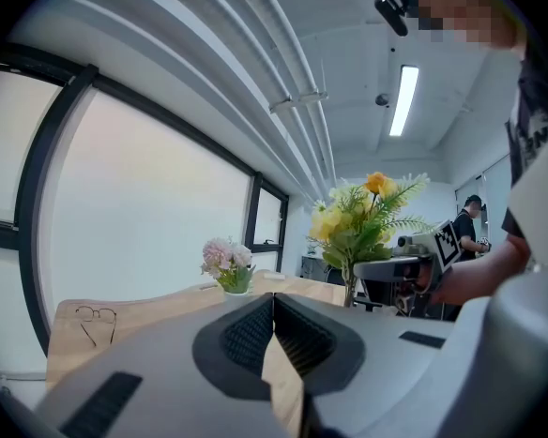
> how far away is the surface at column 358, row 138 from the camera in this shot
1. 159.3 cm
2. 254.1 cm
2. 254.1 cm
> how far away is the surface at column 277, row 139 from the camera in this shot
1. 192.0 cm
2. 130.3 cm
2. 130.3 cm
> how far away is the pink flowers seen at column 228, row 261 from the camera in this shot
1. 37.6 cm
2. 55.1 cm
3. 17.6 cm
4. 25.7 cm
4. 25.7 cm
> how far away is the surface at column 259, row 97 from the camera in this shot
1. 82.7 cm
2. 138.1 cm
1. 82.7 cm
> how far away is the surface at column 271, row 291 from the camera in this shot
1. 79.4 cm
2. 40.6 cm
1. 79.4 cm
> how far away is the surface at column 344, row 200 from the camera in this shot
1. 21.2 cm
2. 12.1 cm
1. 21.2 cm
